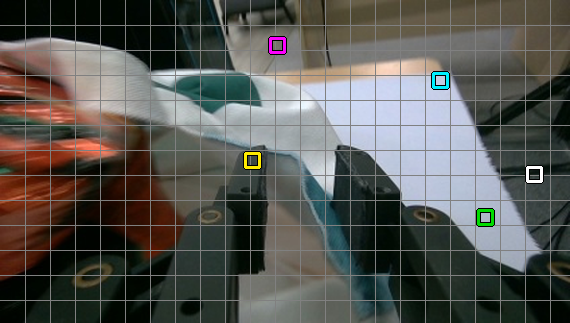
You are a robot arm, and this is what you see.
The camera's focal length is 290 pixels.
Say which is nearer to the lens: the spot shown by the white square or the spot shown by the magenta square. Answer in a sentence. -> Of the spot shown by the white square and the spot shown by the magenta square, the camera is closer to the spot shown by the white square.
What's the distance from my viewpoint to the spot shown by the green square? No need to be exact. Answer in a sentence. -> Seen from the camera, the spot shown by the green square lies at a depth of 8 inches.
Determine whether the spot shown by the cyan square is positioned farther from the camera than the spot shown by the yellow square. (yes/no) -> Yes.
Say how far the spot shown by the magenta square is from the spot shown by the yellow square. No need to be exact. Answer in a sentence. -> The Euclidean distance from the spot shown by the magenta square to the spot shown by the yellow square measures 107 inches.
